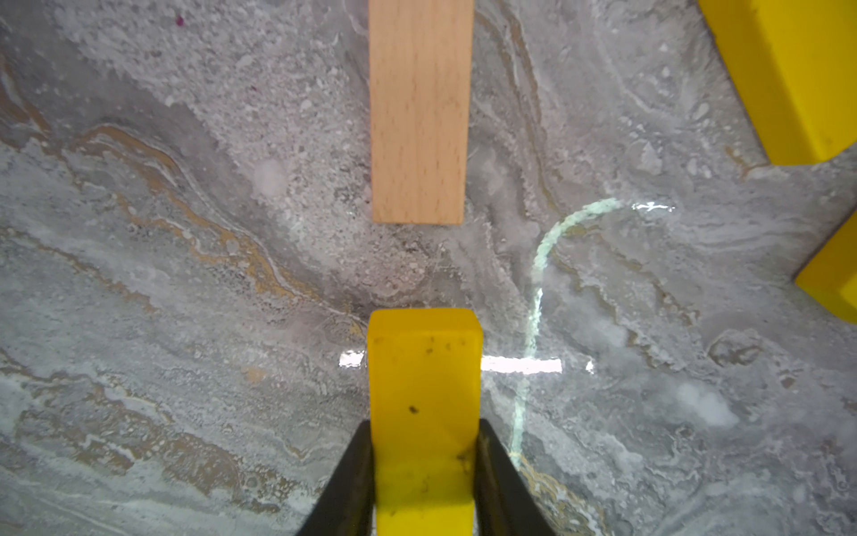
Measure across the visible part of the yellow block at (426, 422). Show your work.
True size ≈ 2.8 cm
Edges: (371, 422), (478, 422)
Apparent size = 478 - 371 = 107 px
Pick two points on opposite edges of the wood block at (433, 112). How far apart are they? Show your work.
True size ≈ 2.8 cm
Edges: (371, 112), (468, 112)
Apparent size = 468 - 371 = 97 px
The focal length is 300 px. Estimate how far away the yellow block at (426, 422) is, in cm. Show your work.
Distance = focal length * true size / apparent size = 300 * 2.8 / 107 = 7.9 cm
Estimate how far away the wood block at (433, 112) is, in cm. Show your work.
Distance = focal length * true size / apparent size = 300 * 2.8 / 97 = 8.7 cm
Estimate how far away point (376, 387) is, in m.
0.077
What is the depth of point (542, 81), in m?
0.100
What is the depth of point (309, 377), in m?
0.125
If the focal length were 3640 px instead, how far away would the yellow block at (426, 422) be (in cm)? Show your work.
Distance = focal length * true size / apparent size = 3640 * 2.8 / 107 = 95.3 cm
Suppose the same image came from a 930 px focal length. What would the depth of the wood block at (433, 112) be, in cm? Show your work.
Distance = focal length * true size / apparent size = 930 * 2.8 / 97 = 26.8 cm
